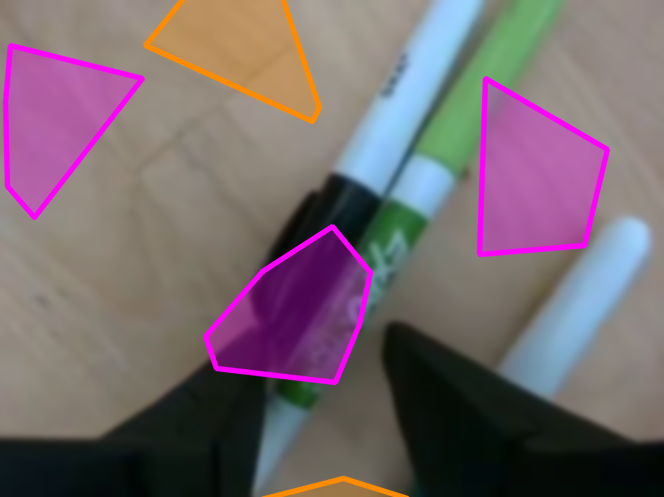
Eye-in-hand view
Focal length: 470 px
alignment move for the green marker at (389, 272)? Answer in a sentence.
Before approaching the green marker at (389, 272), the arm must first move 0.011m to the right and 0.021m up.
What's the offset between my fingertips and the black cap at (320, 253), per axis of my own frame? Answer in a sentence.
Using the gripper's own axes, the move from the fingertips to the black cap at (320, 253) is 0.002m to the left, 0.025m up and 0.009m back.
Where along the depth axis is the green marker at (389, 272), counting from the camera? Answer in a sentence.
Along the camera's viewing axis, the green marker at (389, 272) is 0.092m out.
